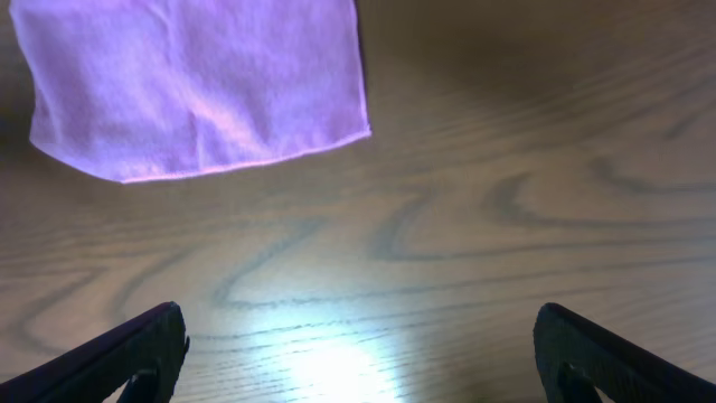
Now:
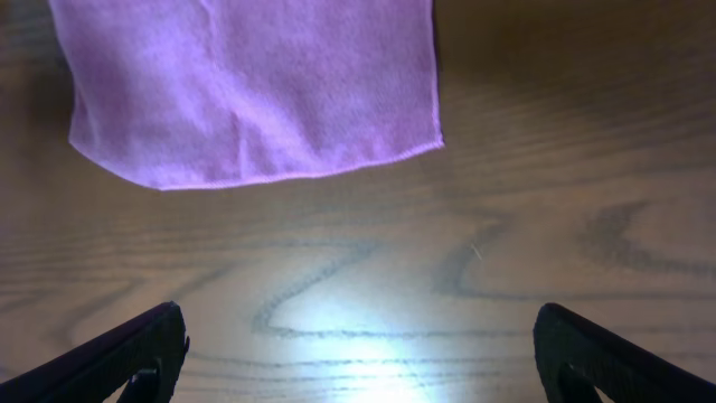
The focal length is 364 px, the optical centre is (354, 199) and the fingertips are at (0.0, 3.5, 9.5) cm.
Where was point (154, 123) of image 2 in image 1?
[116, 122]
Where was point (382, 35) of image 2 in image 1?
[317, 44]
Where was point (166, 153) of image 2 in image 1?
[128, 148]
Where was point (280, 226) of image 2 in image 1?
[234, 210]
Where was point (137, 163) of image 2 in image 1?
[100, 158]
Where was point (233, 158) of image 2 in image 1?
[191, 151]
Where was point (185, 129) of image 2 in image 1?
[145, 126]
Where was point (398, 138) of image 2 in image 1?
[333, 129]
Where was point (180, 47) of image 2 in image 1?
[140, 55]
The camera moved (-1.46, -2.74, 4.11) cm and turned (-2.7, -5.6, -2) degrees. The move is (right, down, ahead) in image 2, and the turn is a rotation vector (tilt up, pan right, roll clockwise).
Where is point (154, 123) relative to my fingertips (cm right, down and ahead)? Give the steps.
Match in image 1: (116, 122)
Lens distortion: small
Without the rotation = (116, 122) rotated by (2.7, 5.6, 2) degrees = (164, 101)
Parallax in y = 101 - 123 = -22 px
Pixels from centre = 101 - 199 = -98 px
Depth = (focal length · move down - pixels from centre · move ahead) / parallax = (364 · (-2.74) - (-98) · 4.11) / (-22) = (-997.36 - (-402.78)) / (-22) = -594.58 / (-22) = 27.0 cm
Right of the camera ≈ -15.0 cm
Down from the camera ≈ -5.7 cm
Offset = (right, down, depth) - fingertips = (-15.0, -5.7, 27.0) - (0.0, 3.5, 9.5) = (-15.0, -9.2, 17.5) cm
Between the fingers? no
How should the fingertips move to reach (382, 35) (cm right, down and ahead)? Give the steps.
Match in image 1: (317, 44)
Lens distortion: small
Without the rotation = (317, 44) rotated by (2.7, 5.6, 2) degrees = (358, 23)
Parallax in x = 358 - 382 = -24 px
Pixels from centre = 358 - 354 = 4 px
Depth = (focal length · move right - pixels from centre · move ahead) / parallax = (364 · (-1.46) - 4 · 4.11) / (-24) = (-531.44 - 16.44) / (-24) = -547.88 / (-24) = 22.8 cm
Right of the camera = (x - centre x) · depth / focal length = (382 - 354) · 22.8 / 364 = 1.8 cm
Down from the camera = (y - centre y) · depth / focal length = (35 - 199) · 22.8 / 364 = -10.3 cm
Offset = (right, down, depth) - fingertips = (1.8, -10.3, 22.8) - (0.0, 3.5, 9.5) = (1.8, -13.8, 13.3) cm
Between the fingers? no
